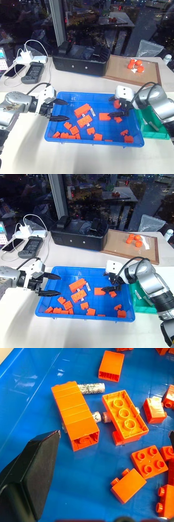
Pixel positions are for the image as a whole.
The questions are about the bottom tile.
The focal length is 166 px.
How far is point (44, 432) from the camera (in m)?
0.179
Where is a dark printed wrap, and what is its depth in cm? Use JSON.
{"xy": [91, 388], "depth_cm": 20.1}
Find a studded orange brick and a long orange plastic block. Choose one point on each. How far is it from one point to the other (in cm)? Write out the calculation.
Studded orange brick: at (125, 415), depth ≈ 17.5 cm
Long orange plastic block: at (75, 414), depth ≈ 16.3 cm
Offset in the image plane ≈ 5.1 cm
Depth offset = 17.5 − 16.3 = 1.2 cm
Total distance = √(offset in the image plane² + depth offset²) = √(5.1² + 1.2²) = 5.2 cm
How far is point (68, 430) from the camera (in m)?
0.155
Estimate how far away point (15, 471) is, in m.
0.062
